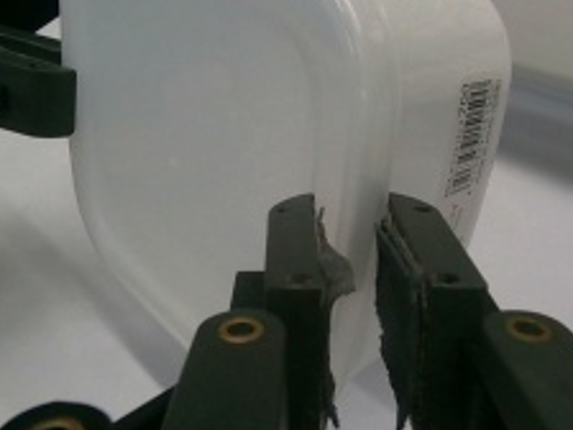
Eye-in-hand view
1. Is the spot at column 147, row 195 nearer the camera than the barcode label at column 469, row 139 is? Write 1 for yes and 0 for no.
0
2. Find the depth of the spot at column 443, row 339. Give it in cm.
7.4 centimeters
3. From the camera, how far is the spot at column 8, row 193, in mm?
341 millimeters
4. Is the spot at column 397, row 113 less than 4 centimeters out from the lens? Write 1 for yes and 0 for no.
0
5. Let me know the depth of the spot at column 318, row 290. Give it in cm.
7.3 centimeters
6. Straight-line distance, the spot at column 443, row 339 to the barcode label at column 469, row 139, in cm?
6.8 centimeters
